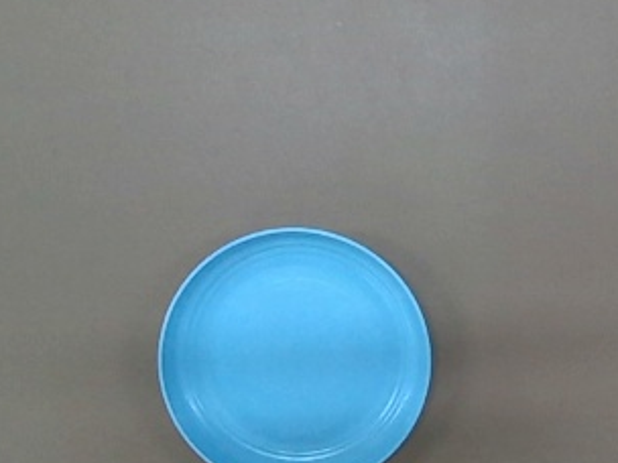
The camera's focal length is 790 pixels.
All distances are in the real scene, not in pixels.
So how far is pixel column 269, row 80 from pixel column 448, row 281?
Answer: 200 mm
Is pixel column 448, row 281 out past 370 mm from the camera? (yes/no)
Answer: Yes
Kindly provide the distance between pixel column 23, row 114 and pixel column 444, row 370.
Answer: 365 mm
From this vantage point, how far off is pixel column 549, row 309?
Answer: 582 mm
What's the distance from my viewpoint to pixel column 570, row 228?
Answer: 575 mm
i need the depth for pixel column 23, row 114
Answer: 605 mm
